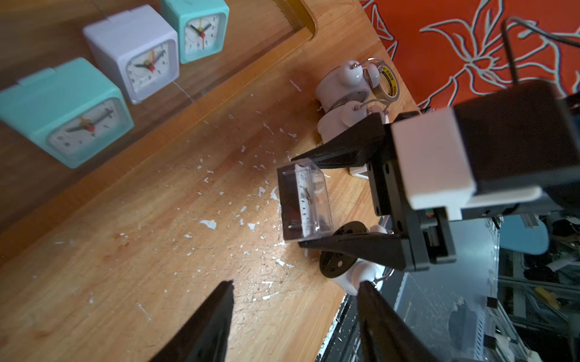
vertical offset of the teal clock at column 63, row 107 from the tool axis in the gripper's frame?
up by 0.06 m
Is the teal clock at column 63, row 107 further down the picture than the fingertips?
no
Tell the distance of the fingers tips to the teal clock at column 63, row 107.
0.18 m
